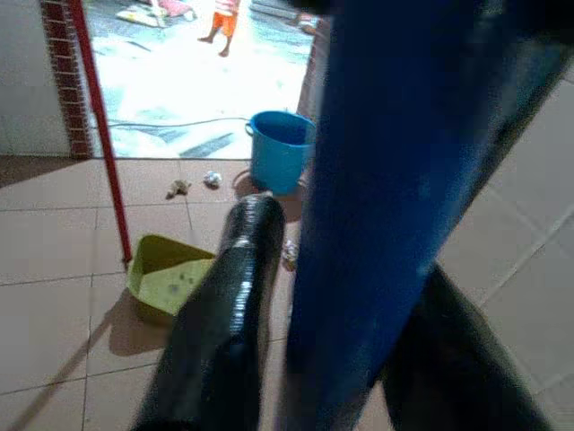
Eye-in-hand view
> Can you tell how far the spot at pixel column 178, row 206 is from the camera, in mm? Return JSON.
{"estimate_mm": 1267}
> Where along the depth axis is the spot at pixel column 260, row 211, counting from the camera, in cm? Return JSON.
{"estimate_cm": 9.6}
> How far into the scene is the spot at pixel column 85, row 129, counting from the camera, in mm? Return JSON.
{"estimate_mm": 1278}
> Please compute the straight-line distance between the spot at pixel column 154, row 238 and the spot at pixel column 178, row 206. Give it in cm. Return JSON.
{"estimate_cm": 28.0}
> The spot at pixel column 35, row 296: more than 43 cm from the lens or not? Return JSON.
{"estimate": true}
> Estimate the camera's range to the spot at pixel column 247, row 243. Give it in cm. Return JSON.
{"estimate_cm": 7.9}
